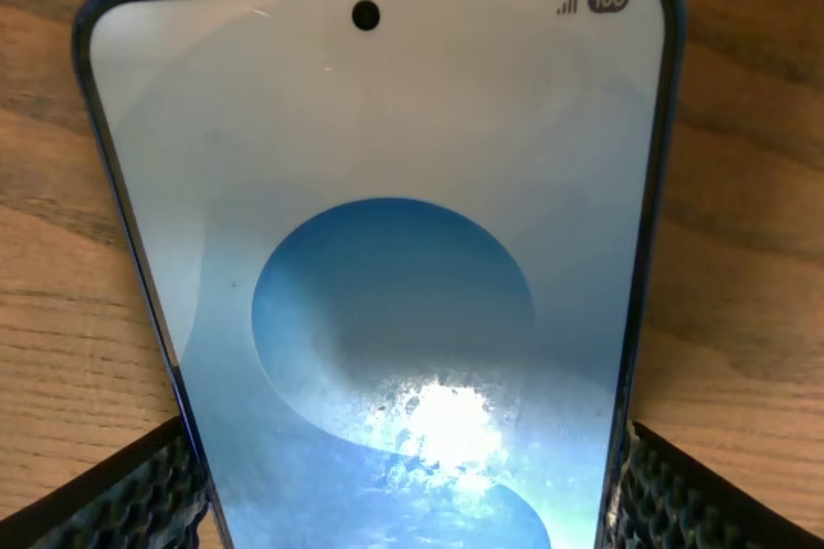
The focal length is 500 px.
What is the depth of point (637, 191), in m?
0.07
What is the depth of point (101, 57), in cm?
6.3
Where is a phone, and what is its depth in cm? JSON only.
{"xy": [385, 157], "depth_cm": 6.6}
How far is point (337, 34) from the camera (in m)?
0.06
